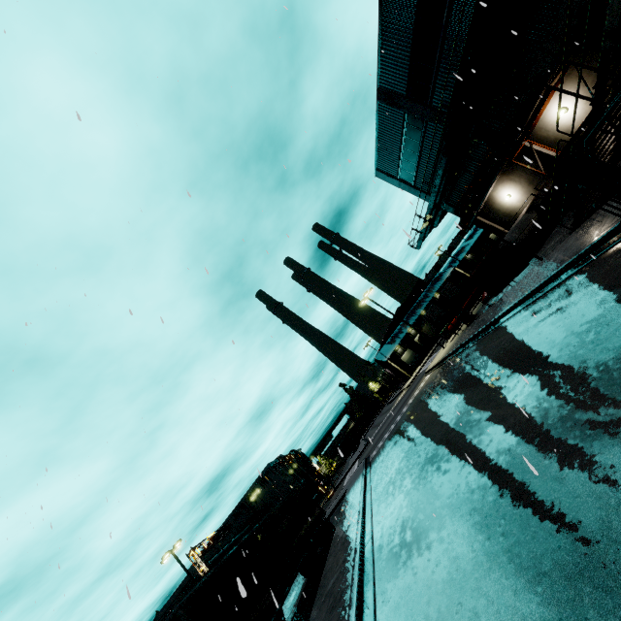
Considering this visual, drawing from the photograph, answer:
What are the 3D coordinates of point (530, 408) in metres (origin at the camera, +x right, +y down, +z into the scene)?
(4.56, 2.02, 6.45)

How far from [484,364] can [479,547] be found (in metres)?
9.11

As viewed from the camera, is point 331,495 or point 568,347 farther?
point 331,495

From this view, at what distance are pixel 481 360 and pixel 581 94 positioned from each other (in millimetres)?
14597

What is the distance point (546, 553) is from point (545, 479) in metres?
1.16

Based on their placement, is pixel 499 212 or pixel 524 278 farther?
pixel 499 212

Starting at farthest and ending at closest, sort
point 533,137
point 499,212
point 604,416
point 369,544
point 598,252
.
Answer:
point 499,212 → point 533,137 → point 369,544 → point 598,252 → point 604,416

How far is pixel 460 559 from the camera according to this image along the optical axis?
517 centimetres

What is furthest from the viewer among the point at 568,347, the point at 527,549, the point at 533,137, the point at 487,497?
the point at 533,137

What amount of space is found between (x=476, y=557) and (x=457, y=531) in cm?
114

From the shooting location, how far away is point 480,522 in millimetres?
5332

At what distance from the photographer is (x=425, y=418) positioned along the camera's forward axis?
1703 centimetres

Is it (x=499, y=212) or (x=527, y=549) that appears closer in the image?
(x=527, y=549)

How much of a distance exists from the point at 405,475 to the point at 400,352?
182 ft

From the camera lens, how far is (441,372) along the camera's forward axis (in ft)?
78.2

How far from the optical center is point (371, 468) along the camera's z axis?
25016 mm

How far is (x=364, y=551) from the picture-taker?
1041 cm

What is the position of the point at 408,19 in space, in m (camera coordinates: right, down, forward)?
(5.70, -16.82, 17.97)

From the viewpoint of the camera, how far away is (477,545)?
497cm

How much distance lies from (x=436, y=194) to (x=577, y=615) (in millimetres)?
24295

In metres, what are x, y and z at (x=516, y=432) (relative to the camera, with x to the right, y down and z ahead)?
(4.18, 2.47, 6.29)

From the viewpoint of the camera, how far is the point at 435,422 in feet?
46.1

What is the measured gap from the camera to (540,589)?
11.1 ft
